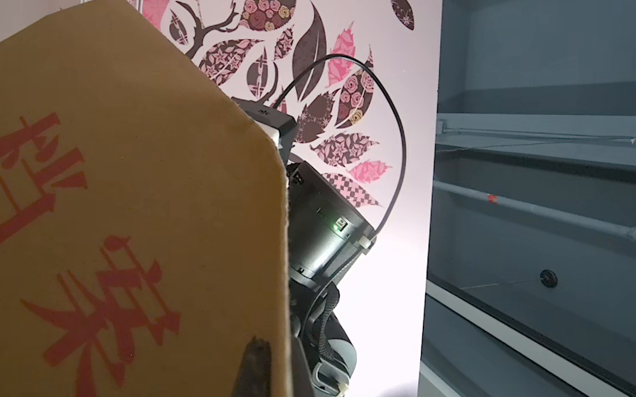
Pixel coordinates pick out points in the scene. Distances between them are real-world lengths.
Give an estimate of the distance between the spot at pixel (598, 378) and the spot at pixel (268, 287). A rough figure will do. approx. 2.03 m
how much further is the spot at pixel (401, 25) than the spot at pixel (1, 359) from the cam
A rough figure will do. approx. 0.67 m
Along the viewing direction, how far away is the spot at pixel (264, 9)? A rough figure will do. approx. 0.64 m
